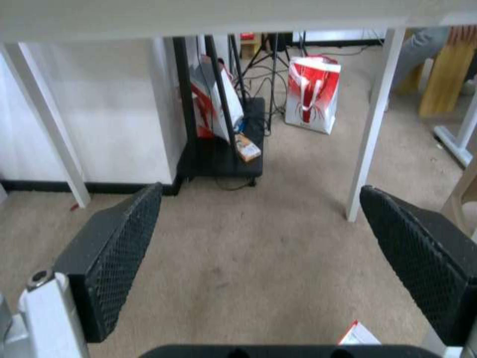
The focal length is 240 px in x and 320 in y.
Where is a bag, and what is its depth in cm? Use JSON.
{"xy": [313, 75], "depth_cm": 134.8}
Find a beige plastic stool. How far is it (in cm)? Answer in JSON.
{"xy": [464, 193], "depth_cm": 78.8}
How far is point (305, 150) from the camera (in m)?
1.338
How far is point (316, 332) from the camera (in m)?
0.710
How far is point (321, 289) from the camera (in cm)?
80.4
